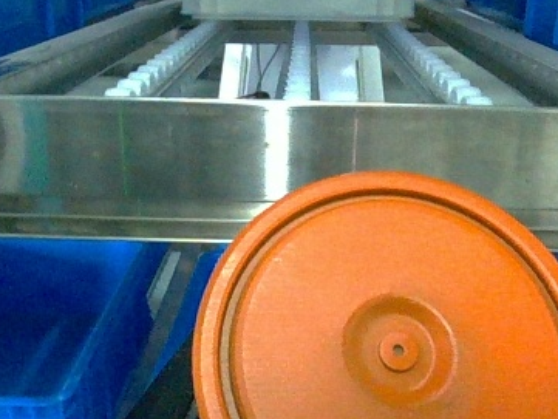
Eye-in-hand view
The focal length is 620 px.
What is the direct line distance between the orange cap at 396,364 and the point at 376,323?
0.5 cm

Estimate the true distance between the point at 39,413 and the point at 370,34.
72.0 cm

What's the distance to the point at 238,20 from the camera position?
102.2 cm

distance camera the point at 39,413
69.6 cm

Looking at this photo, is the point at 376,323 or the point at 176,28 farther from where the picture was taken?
the point at 176,28

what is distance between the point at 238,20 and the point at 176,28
10.4 cm

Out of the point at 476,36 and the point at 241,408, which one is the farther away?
the point at 476,36

